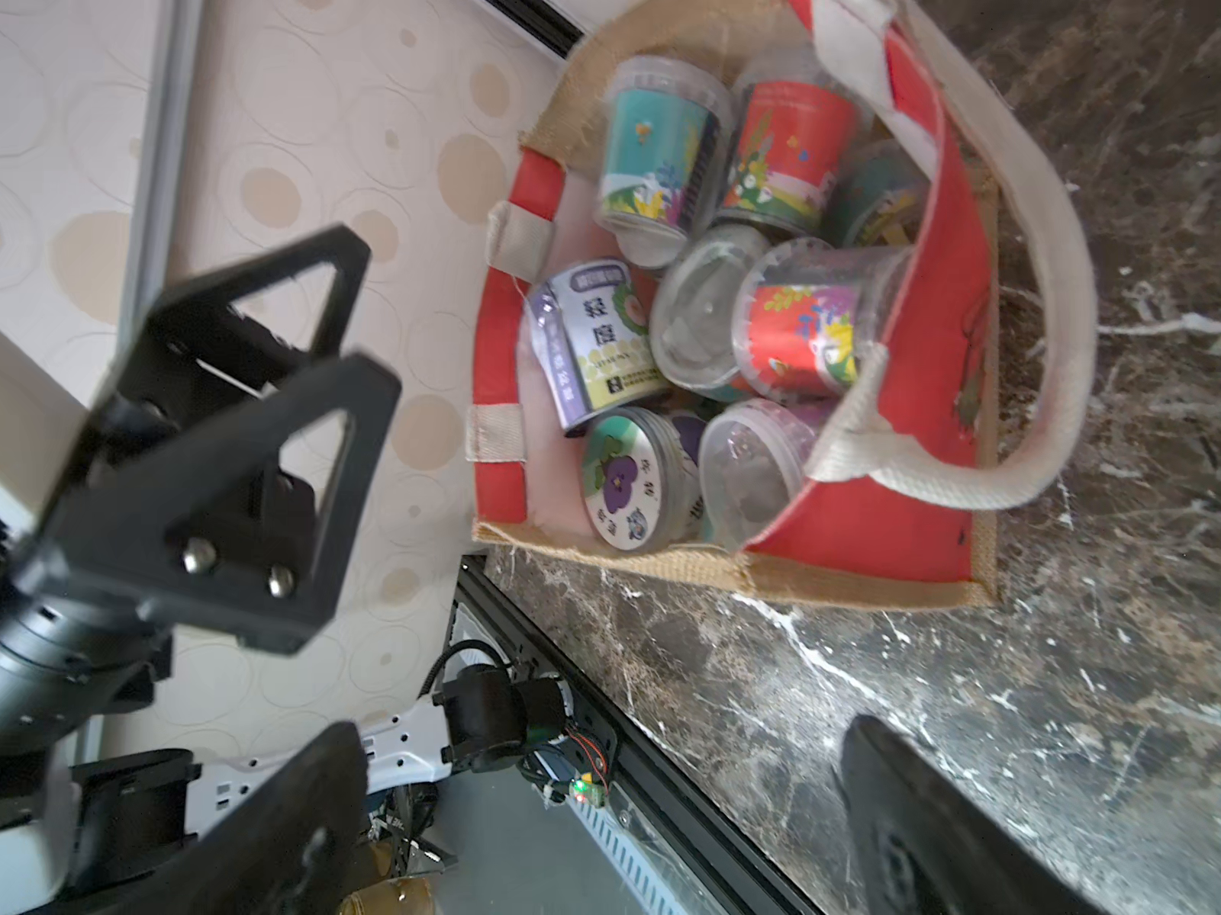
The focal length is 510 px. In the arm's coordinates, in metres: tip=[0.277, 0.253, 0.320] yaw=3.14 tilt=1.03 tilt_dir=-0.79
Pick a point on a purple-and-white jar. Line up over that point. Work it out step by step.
Purple-and-white jar: at (591, 348)
Where the gripper would land: (1020, 626)
Gap right in the picture ≈ -0.138 m
Gap up in the picture ≈ 0.143 m
Picture right, in the arm's axes = (cos(yaw), sin(yaw)) = (cos(3.14), sin(3.14)) = (-1.000, 0.002)
Picture up, in the arm's axes = (-sin(yaw), cos(yaw)) = (-0.002, -1.000)
Move = gap right * picture right + gap up * picture up = -0.138 * (-1.000, 0.002) + 0.143 * (-0.002, -1.000) = (0.138, -0.143) m
Goal = tip + move = (0.277, 0.253) + (0.138, -0.143) = (0.415, 0.110) m
Distance to move = sqrt(0.138^2 + (-0.143)^2) = 0.199 m
Lined up to begin with (within 0.02 m)? 0.199 >= 0.02, so no
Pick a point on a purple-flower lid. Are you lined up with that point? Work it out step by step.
Purple-flower lid: at (626, 482)
Where the gripper would land: (1020, 626)
Gap right in the picture ≈ -0.142 m
Gap up in the picture ≈ 0.075 m
Picture right, in the arm's axes = (cos(yaw), sin(yaw)) = (cos(3.14), sin(3.14)) = (-1.000, 0.002)
Picture up, in the arm's axes = (-sin(yaw), cos(yaw)) = (-0.002, -1.000)
Move = gap right * picture right + gap up * picture up = -0.142 * (-1.000, 0.002) + 0.075 * (-0.002, -1.000) = (0.142, -0.075) m
Goal = tip + move = (0.277, 0.253) + (0.142, -0.075) = (0.419, 0.178) m
Distance to move = sqrt(0.142^2 + (-0.075)^2) = 0.161 m
Lined up (within 0.02 m)? 0.161 >= 0.02, so no
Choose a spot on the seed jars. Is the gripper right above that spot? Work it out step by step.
Seed jars: at (706, 318)
Where the gripper would land: (1020, 626)
Gap right in the picture ≈ -0.083 m
Gap up in the picture ≈ 0.152 m
Picture right, in the arm's axes = (cos(yaw), sin(yaw)) = (cos(3.14), sin(3.14)) = (-1.000, 0.002)
Picture up, in the arm's axes = (-sin(yaw), cos(yaw)) = (-0.002, -1.000)
Move = gap right * picture right + gap up * picture up = -0.083 * (-1.000, 0.002) + 0.152 * (-0.002, -1.000) = (0.083, -0.152) m
Goal = tip + move = (0.277, 0.253) + (0.083, -0.152) = (0.360, 0.101) m
Distance to move = sqrt(0.083^2 + (-0.152)^2) = 0.173 m
Lined up (within 0.02 m)? 0.173 >= 0.02, so no
